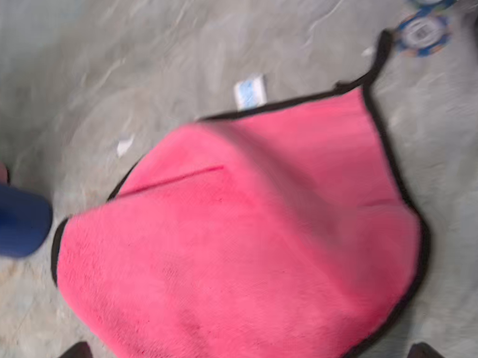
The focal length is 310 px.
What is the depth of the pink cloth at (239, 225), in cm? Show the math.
True size: about 20.7 cm
Edge pixels: (164, 139), (348, 350)
Apparent size = sqrt((348 - 164)^2 + (350 - 139)^2) = 280 px
Distance = focal length * true size / apparent size = 310 * 20.7 / 280 = 22.9 cm
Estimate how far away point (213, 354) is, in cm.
22.3
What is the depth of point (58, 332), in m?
0.284
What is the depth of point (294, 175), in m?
0.249
